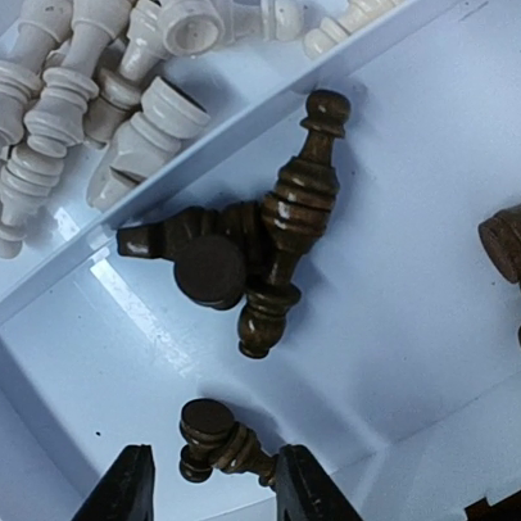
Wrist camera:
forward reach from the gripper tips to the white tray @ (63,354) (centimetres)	5
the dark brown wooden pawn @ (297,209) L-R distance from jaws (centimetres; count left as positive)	-2
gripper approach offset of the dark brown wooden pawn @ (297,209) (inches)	1
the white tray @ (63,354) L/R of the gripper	left
